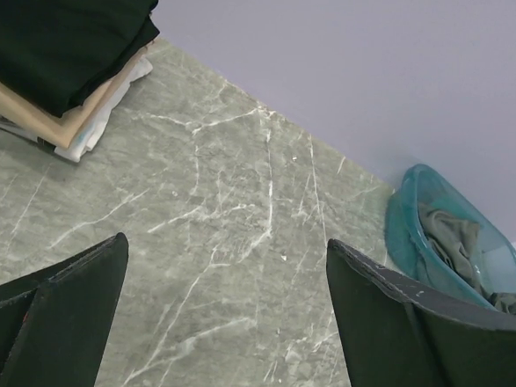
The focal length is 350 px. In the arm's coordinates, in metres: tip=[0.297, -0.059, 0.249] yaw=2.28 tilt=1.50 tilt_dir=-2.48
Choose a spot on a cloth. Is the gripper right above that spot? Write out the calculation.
Cloth: pixel (50, 44)
Where the gripper would land: (93, 344)
Gap right in the picture ≈ -0.119 m
Gap up in the picture ≈ 0.224 m
Picture right, in the arm's axes = (cos(yaw), sin(yaw)) = (cos(2.28), sin(2.28)) = (-0.651, 0.759)
Picture up, in the arm's axes = (-sin(yaw), cos(yaw)) = (-0.759, -0.651)
Move = gap right × picture right + gap up × picture up = -0.119 × (-0.651, 0.759) + 0.224 × (-0.759, -0.651) = (-0.093, -0.236) m
Target = tip + move = (0.297, -0.059) + (-0.093, -0.236) = (0.204, -0.295) m
Length of the move = √((-0.093)² + (-0.236)²) = 0.254 m
Lined up (within 0.02 m)? 0.254 ≥ 0.02, so no
